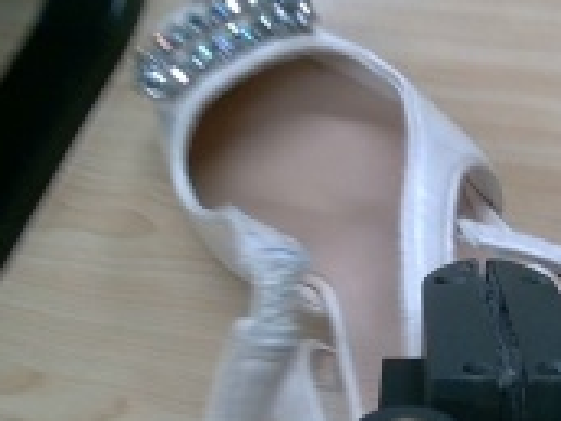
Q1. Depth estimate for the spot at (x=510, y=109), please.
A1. 22.5cm

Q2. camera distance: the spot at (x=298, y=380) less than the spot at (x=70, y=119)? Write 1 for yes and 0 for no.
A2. 1

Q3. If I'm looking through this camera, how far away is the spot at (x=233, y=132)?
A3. 22.5cm

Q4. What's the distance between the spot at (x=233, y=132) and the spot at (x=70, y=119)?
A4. 8.8cm

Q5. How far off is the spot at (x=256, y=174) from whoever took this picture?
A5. 21.8cm

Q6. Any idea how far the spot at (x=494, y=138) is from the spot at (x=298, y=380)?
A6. 10.2cm

